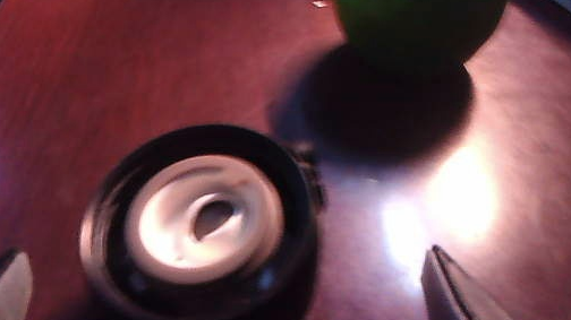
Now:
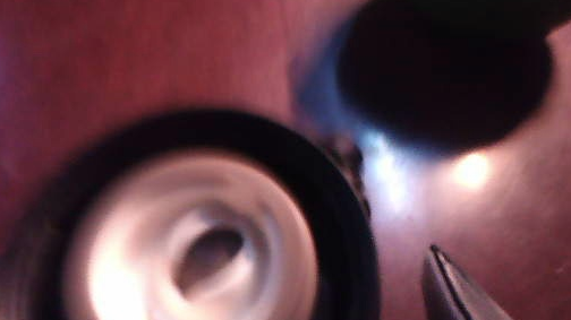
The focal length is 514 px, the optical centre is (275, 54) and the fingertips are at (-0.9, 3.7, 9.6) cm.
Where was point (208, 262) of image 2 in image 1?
[211, 221]
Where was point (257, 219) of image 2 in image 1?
[242, 192]
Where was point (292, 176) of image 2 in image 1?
[263, 164]
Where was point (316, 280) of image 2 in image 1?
[279, 226]
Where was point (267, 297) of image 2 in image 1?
[248, 237]
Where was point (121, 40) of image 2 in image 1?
[139, 102]
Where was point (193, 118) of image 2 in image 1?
[197, 133]
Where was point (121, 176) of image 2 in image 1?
[155, 174]
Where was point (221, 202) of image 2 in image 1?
[219, 184]
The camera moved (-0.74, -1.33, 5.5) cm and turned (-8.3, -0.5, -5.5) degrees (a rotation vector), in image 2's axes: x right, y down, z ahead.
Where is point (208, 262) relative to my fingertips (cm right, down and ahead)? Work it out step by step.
Same point in image 1: (211, 221)
Lens distortion: small
Corrected for the turn = (211, 221) rotated by (8.3, 0.5, 5.5) degrees = (206, 135)
Disparity in y = 135 - 262 = -127 px
Pixels from centre = 135 - 54 = 81 px
Depth = (focal length · move down - pixels from centre · move ahead) / disparity = (514 · (-1.33) - 81 · 5.5) / (-127) = (-683.62 - 445.5) / (-127) = -1129.12 / (-127) = 8.9 cm
Right of the camera = (x - centre x) · depth / focal length = (208 - 275) · 8.9 / 514 = -1.2 cm
Down from the camera = (y - centre y) · depth / focal length = (262 - 54) · 8.9 / 514 = 3.6 cm
From the fingertips = (right, down, depth) - fingertips = (-1.2, 3.6, 8.9) - (-0.9, 3.7, 9.6) = (-0.3, -0.1, -0.7) cm
Between the fingers? yes
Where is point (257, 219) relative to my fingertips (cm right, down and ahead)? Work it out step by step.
Same point in image 1: (242, 192)
Lens distortion: small
Corrected for the turn = (242, 192) rotated by (8.3, 0.5, 5.5) degrees = (238, 111)
Disparity in y = 111 - 219 = -108 px
Pixels from centre = 111 - 54 = 57 px
Depth = (focal length · move down - pixels from centre · move ahead) / disparity = (514 · (-1.33) - 57 · 5.5) / (-108) = (-683.62 - 313.5) / (-108) = -997.12 / (-108) = 9.2 cm
Right of the camera = (x - centre x) · depth / focal length = (257 - 275) · 9.2 / 514 = -0.3 cm
Down from the camera = (y - centre y) · depth / focal length = (219 - 54) · 9.2 / 514 = 3.0 cm
From the fingertips = (right, down, depth) - fingertips = (-0.3, 3.0, 9.2) - (-0.9, 3.7, 9.6) = (0.6, -0.7, -0.4) cm
Between the fingers? yes
